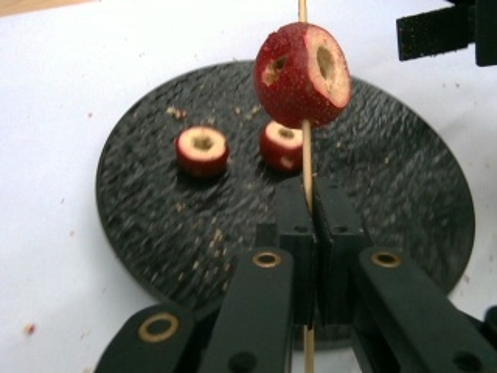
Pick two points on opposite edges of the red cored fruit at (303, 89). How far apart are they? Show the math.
Physical size ≈ 2.6 cm
Edges: (288, 24), (313, 127)
Size in pixels = √((313 - 288)² + (127 - 24)²) = 106 px
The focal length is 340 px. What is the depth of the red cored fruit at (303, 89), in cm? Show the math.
Distance = focal length × physical size / size in pixels = 340 × 2.6 / 106 = 8.3 cm
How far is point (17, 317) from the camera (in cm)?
14.5
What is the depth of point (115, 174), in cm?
17.5
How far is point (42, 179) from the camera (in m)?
0.194
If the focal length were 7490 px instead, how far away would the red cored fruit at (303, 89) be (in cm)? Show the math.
Distance = focal length × physical size / size in pixels = 7490 × 2.6 / 106 = 183.7 cm
